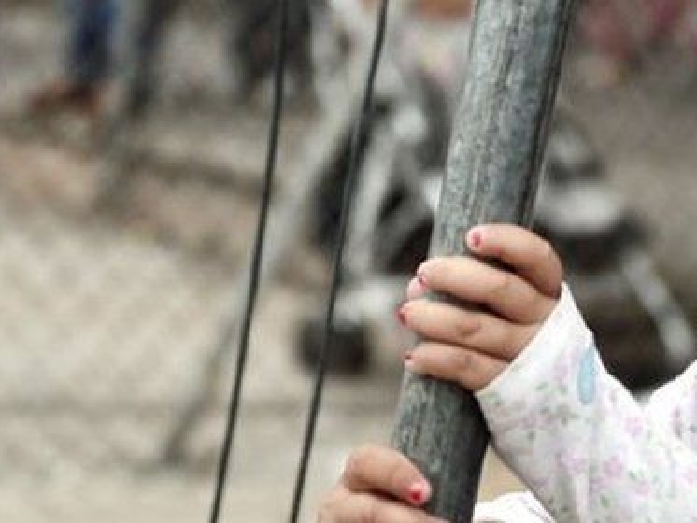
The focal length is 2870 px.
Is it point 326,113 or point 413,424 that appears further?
point 326,113

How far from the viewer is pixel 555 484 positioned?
58.6 inches

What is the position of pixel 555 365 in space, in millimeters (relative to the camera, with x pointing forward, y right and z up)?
(1434, 104, -52)

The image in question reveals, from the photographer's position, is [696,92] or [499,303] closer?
[499,303]

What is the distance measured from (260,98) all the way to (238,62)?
1.13ft

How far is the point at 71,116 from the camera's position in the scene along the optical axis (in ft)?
24.8

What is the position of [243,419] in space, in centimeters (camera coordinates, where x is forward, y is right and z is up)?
(565, -21, -31)

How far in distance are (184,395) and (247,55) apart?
1.12 metres

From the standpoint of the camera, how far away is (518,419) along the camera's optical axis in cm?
146

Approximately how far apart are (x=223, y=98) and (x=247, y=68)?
376 millimetres

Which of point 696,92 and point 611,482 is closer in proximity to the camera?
point 611,482

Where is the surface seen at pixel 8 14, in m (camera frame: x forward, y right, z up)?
(8.69, -1.03, 0.75)

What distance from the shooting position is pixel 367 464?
1.47 m

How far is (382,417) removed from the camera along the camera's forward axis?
18.6 feet

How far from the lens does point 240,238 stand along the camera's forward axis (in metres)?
7.00

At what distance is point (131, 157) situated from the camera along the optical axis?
718 centimetres

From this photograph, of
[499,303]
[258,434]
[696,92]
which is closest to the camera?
[499,303]

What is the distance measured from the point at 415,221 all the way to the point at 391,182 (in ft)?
0.42

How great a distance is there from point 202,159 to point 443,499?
5.51 m

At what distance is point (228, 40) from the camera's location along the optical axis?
656 cm

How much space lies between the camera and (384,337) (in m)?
6.03

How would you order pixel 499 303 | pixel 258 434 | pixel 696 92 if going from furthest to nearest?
pixel 696 92, pixel 258 434, pixel 499 303

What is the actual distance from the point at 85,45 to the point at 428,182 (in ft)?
6.87
